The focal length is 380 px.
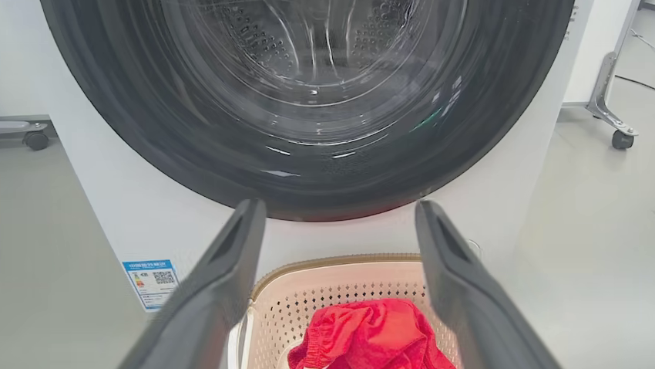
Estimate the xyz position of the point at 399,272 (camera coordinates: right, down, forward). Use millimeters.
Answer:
(102, 125, 525)

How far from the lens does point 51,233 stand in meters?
0.799

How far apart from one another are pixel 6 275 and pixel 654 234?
128.4 centimetres

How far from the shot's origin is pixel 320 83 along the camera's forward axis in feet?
1.437

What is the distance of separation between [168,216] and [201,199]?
0.175 ft

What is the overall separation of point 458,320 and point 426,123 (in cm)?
35.0

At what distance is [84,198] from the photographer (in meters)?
0.901

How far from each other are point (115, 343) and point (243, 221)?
622mm

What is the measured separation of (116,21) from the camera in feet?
1.129

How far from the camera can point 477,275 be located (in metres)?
0.073

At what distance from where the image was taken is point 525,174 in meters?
0.495

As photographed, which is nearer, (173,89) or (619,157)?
(173,89)

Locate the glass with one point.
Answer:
(311, 9)

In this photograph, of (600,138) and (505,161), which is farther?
(600,138)

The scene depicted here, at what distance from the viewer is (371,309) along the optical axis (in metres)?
0.462

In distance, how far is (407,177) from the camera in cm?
42.5

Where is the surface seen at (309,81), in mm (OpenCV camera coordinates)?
(-20, -119, 437)

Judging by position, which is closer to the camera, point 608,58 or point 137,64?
point 137,64
